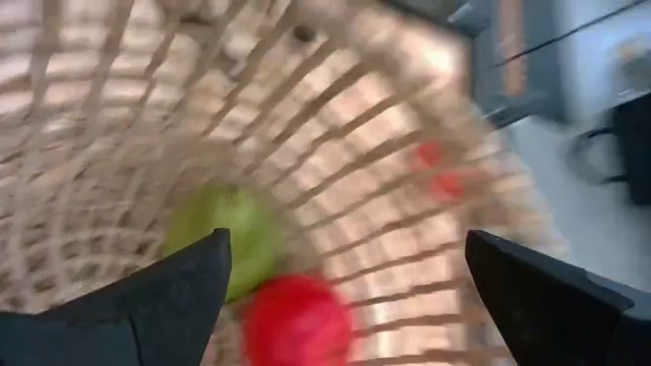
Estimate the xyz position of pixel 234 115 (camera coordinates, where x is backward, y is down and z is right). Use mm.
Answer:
(-231, -49, -62)

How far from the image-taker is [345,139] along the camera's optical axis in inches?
8.59

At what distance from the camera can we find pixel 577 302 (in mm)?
66

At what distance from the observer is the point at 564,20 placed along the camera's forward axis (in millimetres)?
2069

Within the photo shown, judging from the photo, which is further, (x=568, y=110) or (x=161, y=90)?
(x=568, y=110)

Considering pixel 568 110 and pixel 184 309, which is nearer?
pixel 184 309

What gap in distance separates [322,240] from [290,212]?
0.036 meters

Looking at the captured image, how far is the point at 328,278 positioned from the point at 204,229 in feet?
0.365

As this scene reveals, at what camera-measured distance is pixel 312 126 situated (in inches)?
8.73

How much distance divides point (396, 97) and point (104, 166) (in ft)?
0.683

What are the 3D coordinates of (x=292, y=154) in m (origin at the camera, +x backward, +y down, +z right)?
(-0.249, -0.024, -0.023)

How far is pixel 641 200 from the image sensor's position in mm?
1822

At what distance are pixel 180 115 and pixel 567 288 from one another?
0.225 m

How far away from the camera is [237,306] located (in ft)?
0.809

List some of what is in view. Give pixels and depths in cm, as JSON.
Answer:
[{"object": "red fruit", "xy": [296, 320], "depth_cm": 21.1}]

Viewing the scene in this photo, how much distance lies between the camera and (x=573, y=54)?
2022mm

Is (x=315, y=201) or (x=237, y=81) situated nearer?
(x=237, y=81)

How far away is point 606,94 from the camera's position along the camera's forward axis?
204.9cm
